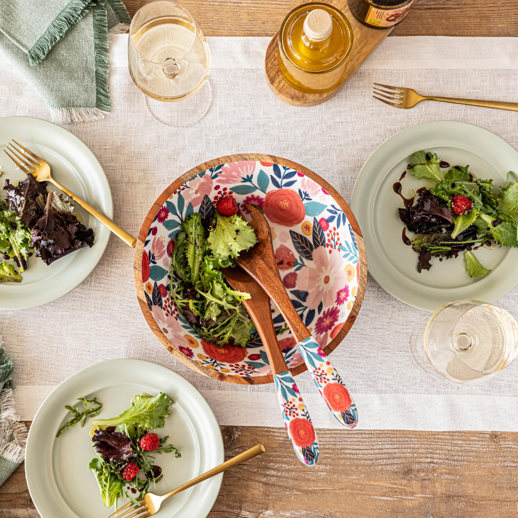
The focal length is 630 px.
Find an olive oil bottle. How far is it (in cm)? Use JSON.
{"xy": [315, 47], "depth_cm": 79.7}
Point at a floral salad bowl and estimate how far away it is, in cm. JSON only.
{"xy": [297, 253], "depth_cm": 82.6}
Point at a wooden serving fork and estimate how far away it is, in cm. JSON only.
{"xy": [301, 333], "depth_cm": 72.9}
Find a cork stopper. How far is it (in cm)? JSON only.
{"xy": [318, 24], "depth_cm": 76.3}
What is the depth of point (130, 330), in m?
0.864
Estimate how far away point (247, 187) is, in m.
0.790
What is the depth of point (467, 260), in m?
0.836
